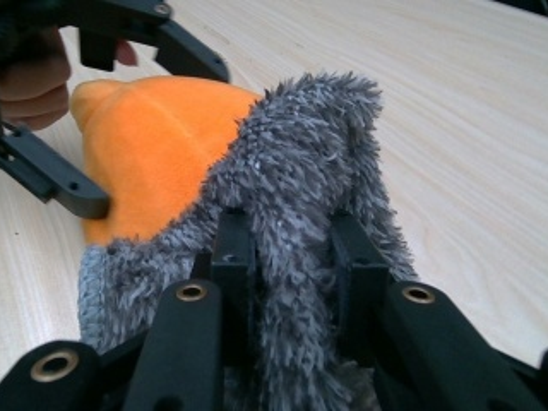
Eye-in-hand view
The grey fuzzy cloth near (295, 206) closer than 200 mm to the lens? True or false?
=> True
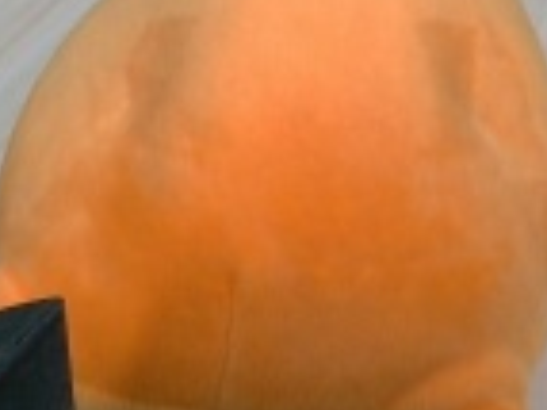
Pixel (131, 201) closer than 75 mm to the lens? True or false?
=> False
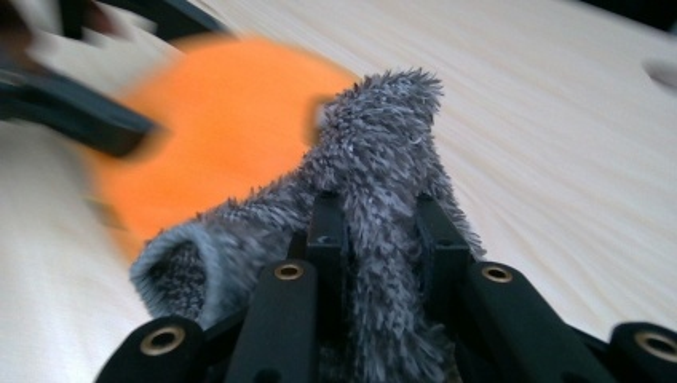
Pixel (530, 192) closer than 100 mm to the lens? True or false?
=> False
